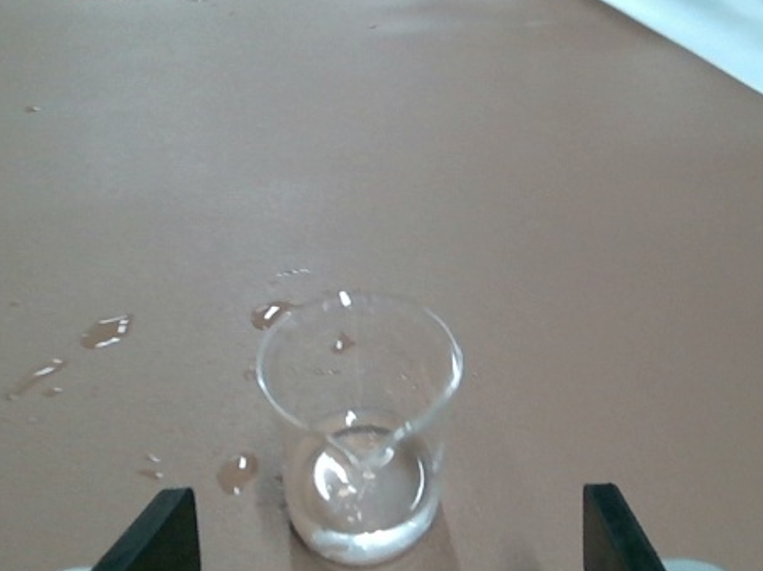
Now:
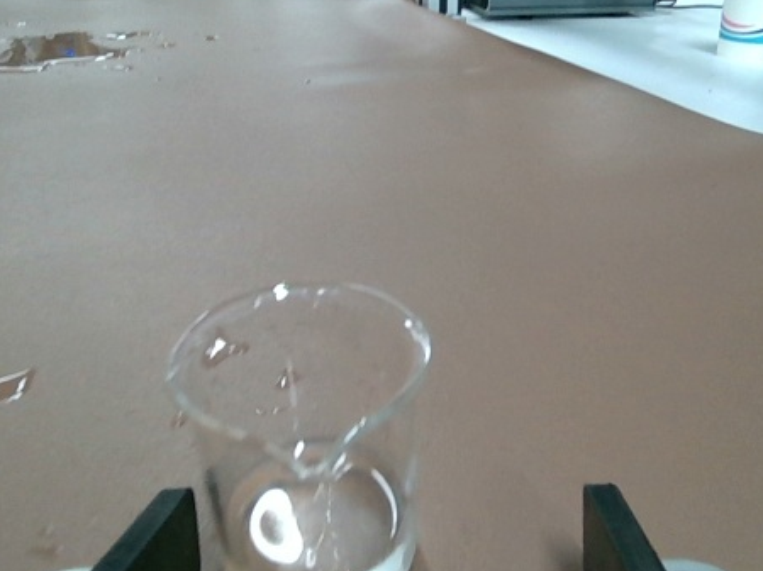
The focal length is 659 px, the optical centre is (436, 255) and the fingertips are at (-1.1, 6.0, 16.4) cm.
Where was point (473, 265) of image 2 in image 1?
[516, 246]
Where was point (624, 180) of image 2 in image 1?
[669, 165]
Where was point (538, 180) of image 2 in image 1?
[585, 159]
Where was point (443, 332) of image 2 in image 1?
[482, 315]
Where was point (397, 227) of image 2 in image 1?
[449, 202]
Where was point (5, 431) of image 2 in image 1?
[112, 368]
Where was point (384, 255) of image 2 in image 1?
[435, 230]
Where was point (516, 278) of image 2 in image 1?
[554, 264]
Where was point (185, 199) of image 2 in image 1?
[256, 153]
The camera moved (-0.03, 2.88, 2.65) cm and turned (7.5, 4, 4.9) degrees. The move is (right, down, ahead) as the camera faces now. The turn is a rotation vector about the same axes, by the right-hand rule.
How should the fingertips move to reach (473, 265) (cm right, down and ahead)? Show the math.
Same point in image 1: (516, 246)
Lens distortion: small
Corrected for the turn = (516, 246) rotated by (-7.5, -4, -4.9) degrees = (473, 327)
Shift in y = 327 − 265 = 62 px
Pixels from centre = 327 − 255 = 72 px
Depth = (focal length × move down − pixels from centre × move ahead) / shift = (659 × 2.88 − 72 × 2.65) / 62 = (1897.92 − 190.8) / 62 = 1707.12 / 62 = 27.5 cm
Right of the camera = (x − centre x) × depth / focal length = (473 − 436) × 27.5 / 659 = 1.5 cm
Down from the camera = (y − centre y) × depth / focal length = (265 − 255) × 27.5 / 659 = 0.4 cm
From the fingertips = (right, down, depth) − fingertips = (1.5, 0.4, 27.5) − (-1.1, 6.0, 16.4) = (2.6, -5.6, 11.1) cm
Would the fingertips close on that exact spot? no
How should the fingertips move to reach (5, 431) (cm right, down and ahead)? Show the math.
Same point in image 1: (112, 368)
Lens distortion: small
Corrected for the turn = (112, 368) rotated by (-7.5, -4, -4.9) degrees = (55, 497)
Shift in y = 497 − 431 = 66 px
Pixels from centre = 497 − 255 = 242 px
Depth = (focal length × move down − pixels from centre × move ahead) / shift = (659 × 2.88 − 242 × 2.65) / 66 = (1897.92 − 641.3) / 66 = 1256.62 / 66 = 19.0 cm
Right of the camera ≈ -12.6 cm
Down from the camera ≈ 5.2 cm
From the fingertips = (right, down, depth) − fingertips = (-12.6, 5.2, 19.0) − (-1.1, 6.0, 16.4) = (-11.5, -0.8, 2.6) cm
Would the fingertips close on that exact spot? no
